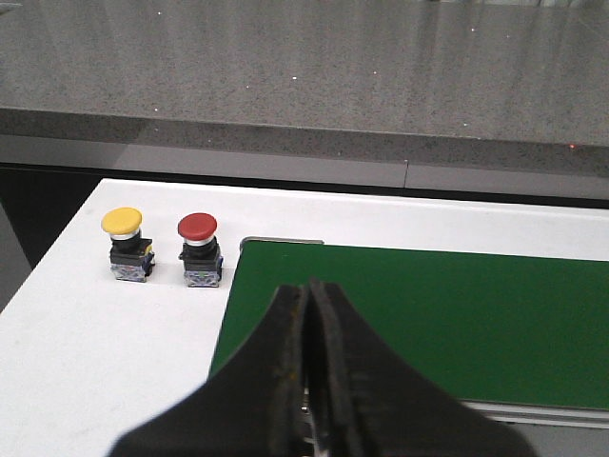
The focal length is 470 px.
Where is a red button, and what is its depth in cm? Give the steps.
Position in the image: (197, 228)
Endpoints: (178, 227), (216, 227)
Size in the image = 216 - 178 = 38 px
Actual size ~ 3.7 cm
Distance = focal length * actual size / size in the image = 470 * 3.7 / 38 = 45.8 cm
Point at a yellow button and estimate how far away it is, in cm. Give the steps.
Position in the image: (121, 221)
Endpoints: (102, 221), (141, 221)
Size in the image = 141 - 102 = 39 px
Actual size ~ 3.7 cm
Distance = focal length * actual size / size in the image = 470 * 3.7 / 39 = 44.6 cm
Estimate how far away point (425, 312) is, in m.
0.386
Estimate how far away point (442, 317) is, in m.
0.382
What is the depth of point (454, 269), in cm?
42.4
